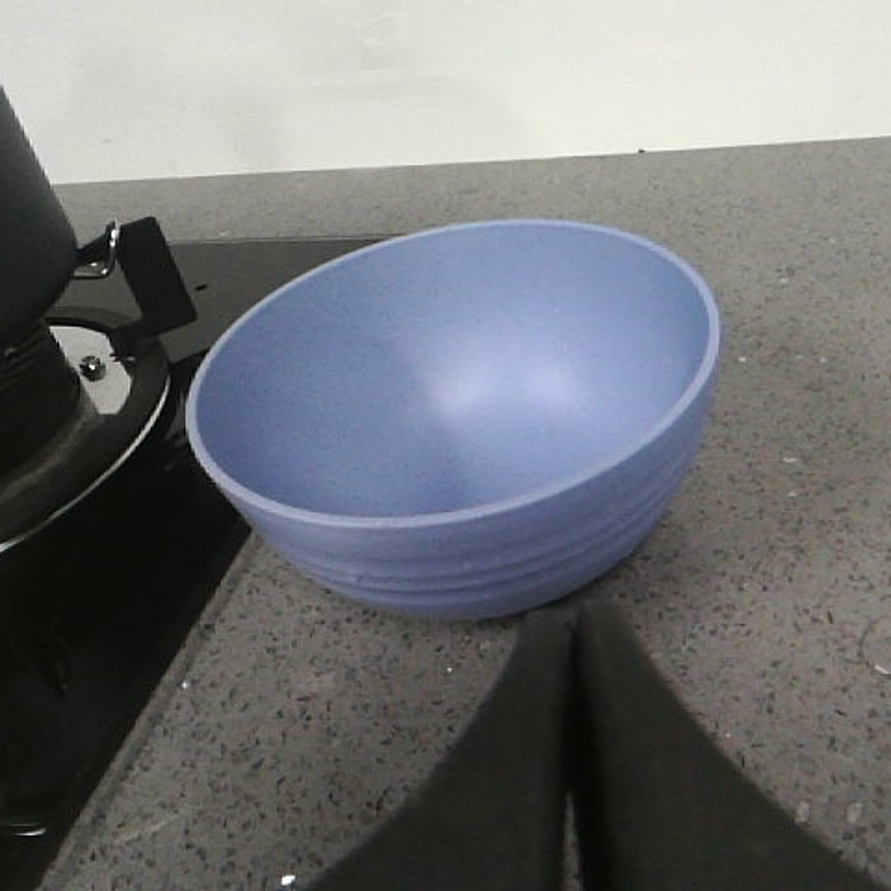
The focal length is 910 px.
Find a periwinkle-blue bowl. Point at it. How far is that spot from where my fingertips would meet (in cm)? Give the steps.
Where the fingertips would meet: pixel (585, 673), depth ≈ 11.7 cm
Periwinkle-blue bowl: pixel (455, 418), depth ≈ 32.8 cm
Ahead = object depth - fingertip depth = 32.8 - 11.7 = 21.1 cm
Right of the fingertips ≈ -4.6 cm
Down from the fingertips ≈ -3.5 cm
Distance = √(ahead² + right² + down²) = √(21.1² + (-4.6)² + (-3.5)²) = 21.9 cm
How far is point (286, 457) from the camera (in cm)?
28.2
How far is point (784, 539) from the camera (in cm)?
28.2
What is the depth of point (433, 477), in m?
0.312
